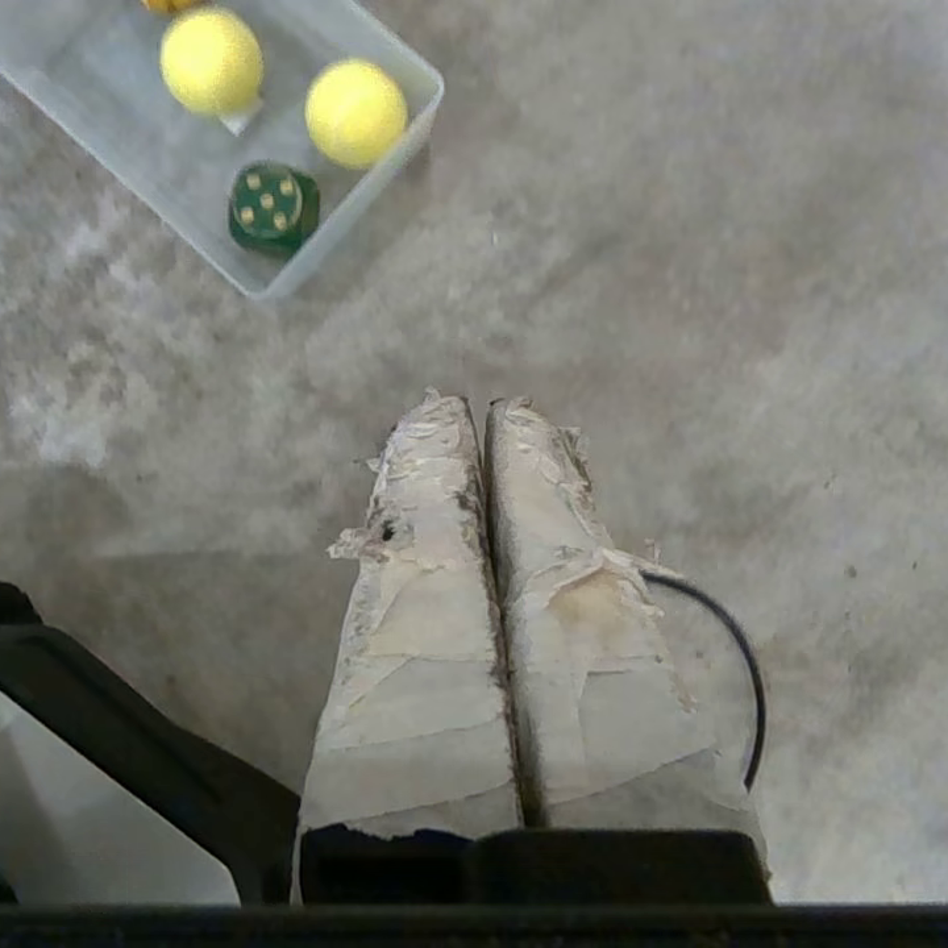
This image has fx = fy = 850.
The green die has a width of two inches.
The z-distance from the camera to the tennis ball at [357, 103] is twenty-one inches.
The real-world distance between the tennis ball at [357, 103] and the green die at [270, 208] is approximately three inches.
